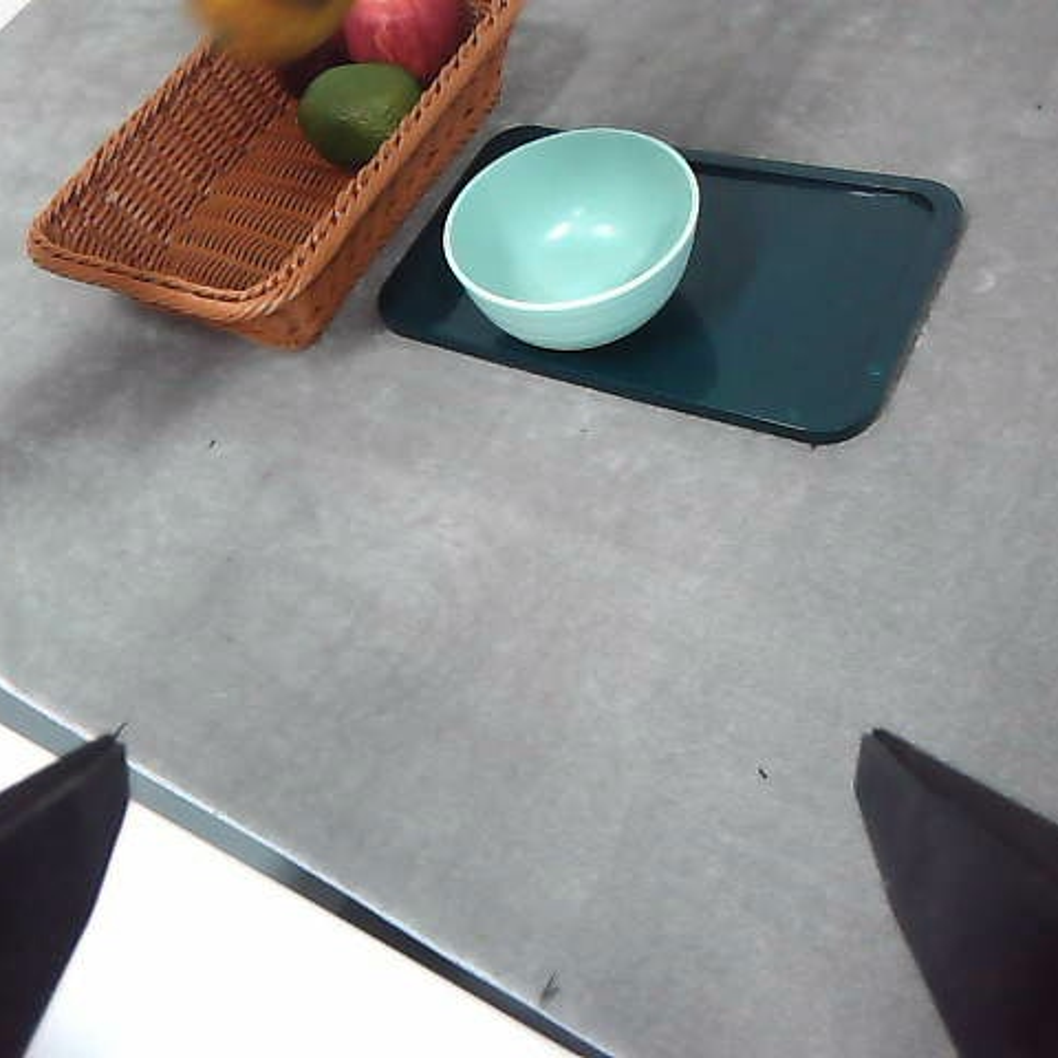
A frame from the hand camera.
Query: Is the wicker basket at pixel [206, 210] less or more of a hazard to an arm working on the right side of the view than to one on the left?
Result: Less
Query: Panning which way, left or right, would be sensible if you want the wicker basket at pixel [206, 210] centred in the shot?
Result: Left
